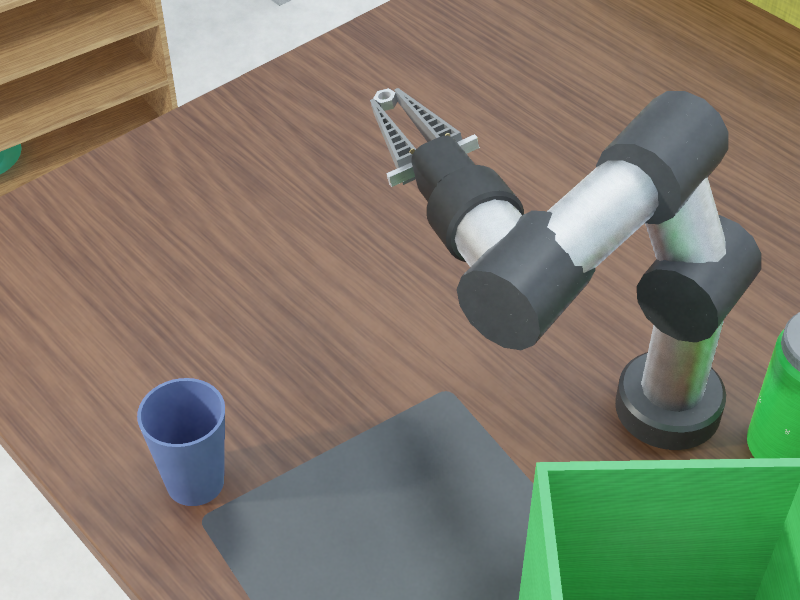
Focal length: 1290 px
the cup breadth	3 in.
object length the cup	5 in.
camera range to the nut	47 in.
